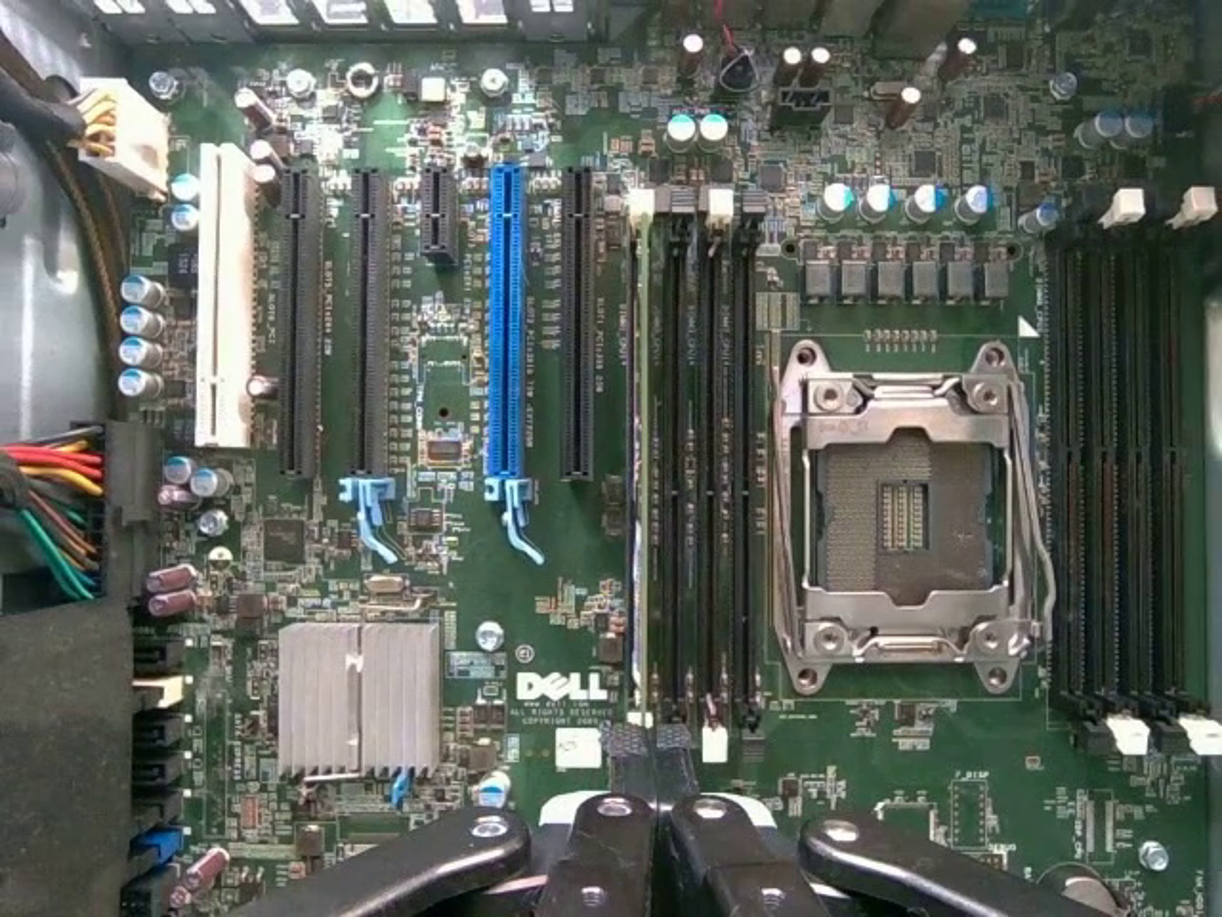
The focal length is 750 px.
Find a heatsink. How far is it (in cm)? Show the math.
Position in the image: (358, 682)
Opposite edges: (279, 698), (440, 698)
Size in pixels = 440 - 279 = 161 px
True size ≈ 4.5 cm
Depth = focal length × true size / size in pixels = 750 × 4.5 / 161 = 21.0 cm
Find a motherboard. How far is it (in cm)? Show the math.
Position in the image: (718, 377)
Opposite edges: (165, 465), (1202, 457)
Size in pixels = √((1202 - 165)² + (465 - 457)²) = 1037 px
True size ≈ 30.7 cm
Depth = focal length × true size / size in pixels = 750 × 30.7 / 1037 = 22.2 cm
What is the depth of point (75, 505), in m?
0.197
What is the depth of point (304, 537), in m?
0.224
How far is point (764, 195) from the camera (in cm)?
20.7
